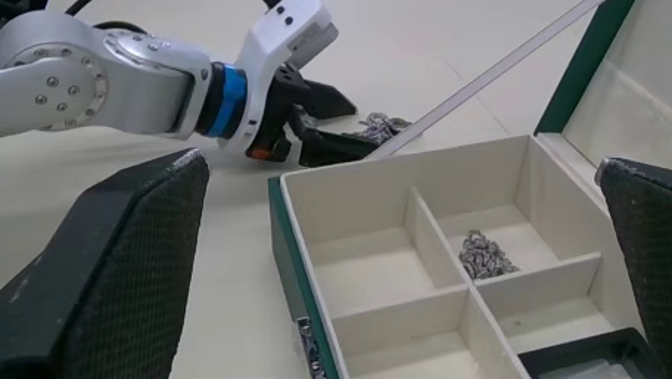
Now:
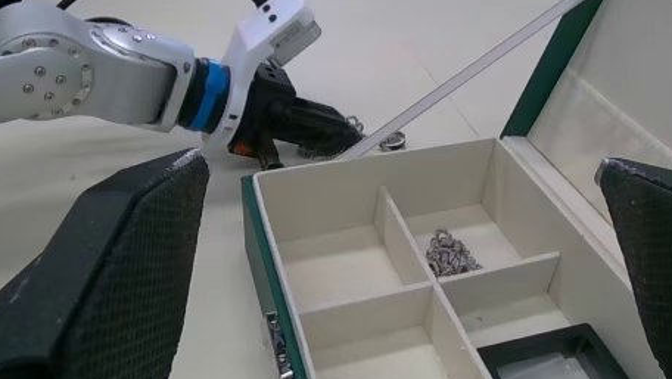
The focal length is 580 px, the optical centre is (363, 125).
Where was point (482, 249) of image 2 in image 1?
[518, 251]
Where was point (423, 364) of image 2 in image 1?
[461, 371]
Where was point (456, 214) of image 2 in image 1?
[489, 215]
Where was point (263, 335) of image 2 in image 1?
[293, 341]
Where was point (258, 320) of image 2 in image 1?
[288, 326]
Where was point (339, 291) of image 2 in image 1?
[370, 295]
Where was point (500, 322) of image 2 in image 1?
[539, 326]
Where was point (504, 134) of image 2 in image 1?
[538, 131]
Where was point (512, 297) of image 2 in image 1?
[551, 300]
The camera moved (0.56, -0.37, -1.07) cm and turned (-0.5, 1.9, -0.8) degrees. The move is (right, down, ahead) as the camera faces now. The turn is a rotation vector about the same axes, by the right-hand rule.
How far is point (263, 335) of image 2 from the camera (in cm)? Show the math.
Same point in image 1: (293, 341)
Lens distortion: small
Corrected for the turn = (293, 341) rotated by (0.5, -1.9, 0.8) degrees = (271, 335)
Shift in x = 271 - 263 = 8 px, too small to triangulate
Estimated depth ≈ 30.2 cm
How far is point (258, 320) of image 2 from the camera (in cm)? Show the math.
Same point in image 1: (288, 326)
Lens distortion: small
Corrected for the turn = (288, 326) rotated by (0.5, -1.9, 0.8) degrees = (266, 320)
Shift in x = 266 - 258 = 8 px, too small to triangulate
Estimated depth ≈ 31.0 cm
